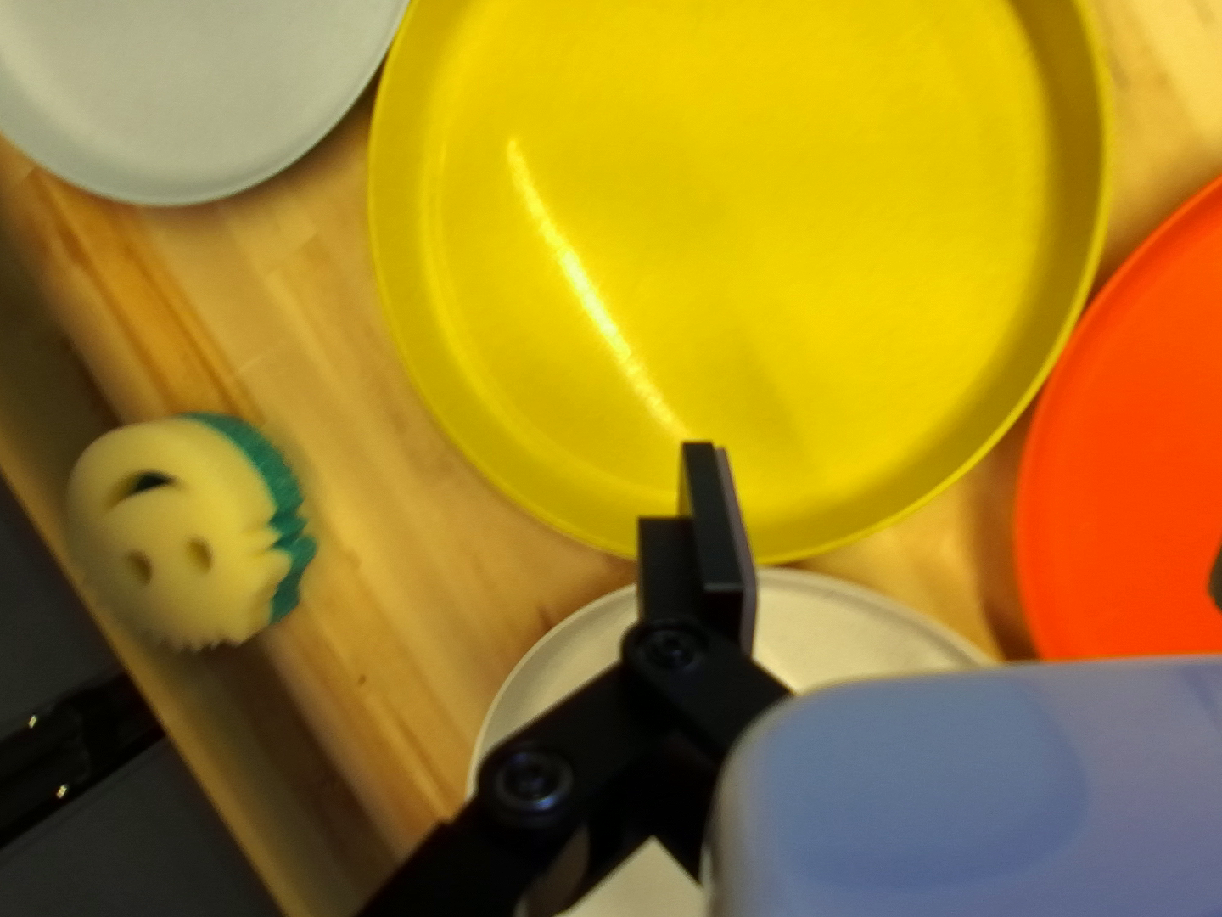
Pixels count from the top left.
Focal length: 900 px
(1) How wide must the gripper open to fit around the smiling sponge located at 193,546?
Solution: 101 millimeters.
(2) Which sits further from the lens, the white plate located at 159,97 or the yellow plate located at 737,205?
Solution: The white plate.
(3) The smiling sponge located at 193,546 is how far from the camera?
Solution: 388 millimeters.
